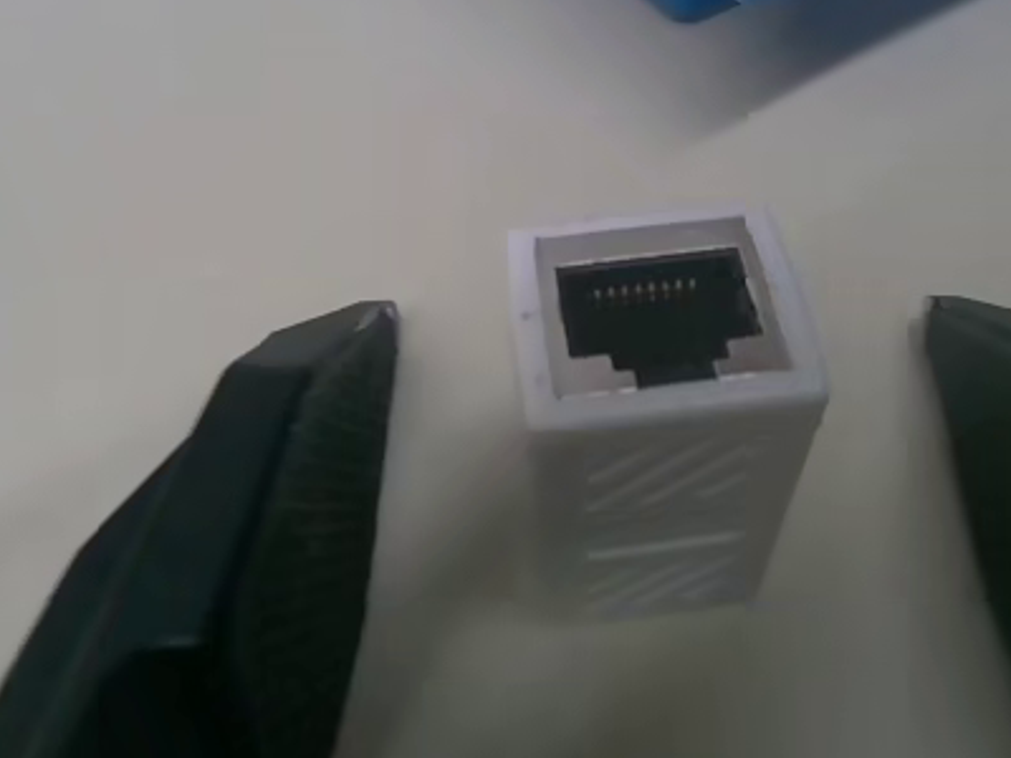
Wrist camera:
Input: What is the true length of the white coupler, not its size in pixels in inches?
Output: About 1.4in
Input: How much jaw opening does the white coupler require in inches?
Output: About 0.9in
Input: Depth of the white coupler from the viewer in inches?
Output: About 3.0in
